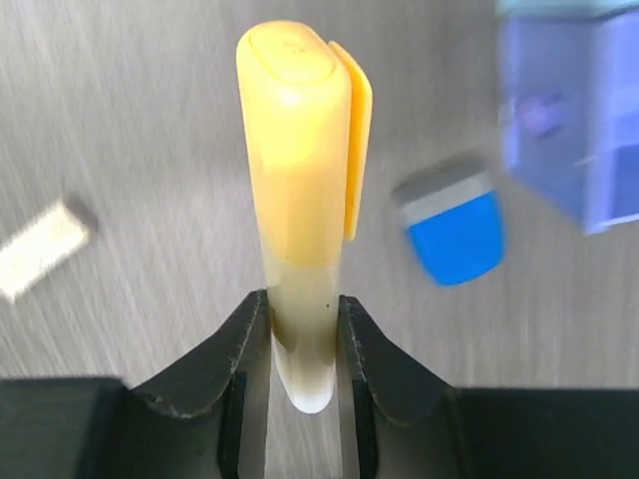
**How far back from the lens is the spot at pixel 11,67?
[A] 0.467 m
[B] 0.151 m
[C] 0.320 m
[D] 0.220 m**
D

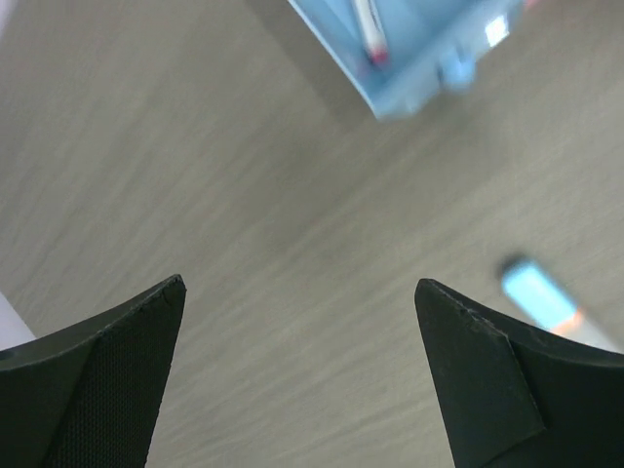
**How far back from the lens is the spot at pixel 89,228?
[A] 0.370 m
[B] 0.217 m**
A

